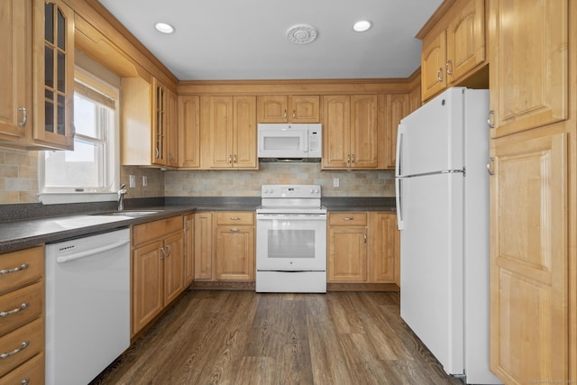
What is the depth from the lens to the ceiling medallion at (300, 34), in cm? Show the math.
Edges: (286, 34), (317, 34)
True size across the view ≈ 25.8 cm
Apparent size = 317 − 286 = 31 px
Focal length ≈ 290 px
Distance = focal length × true size / apparent size = 290 × 25.8 / 31 = 241.4 cm
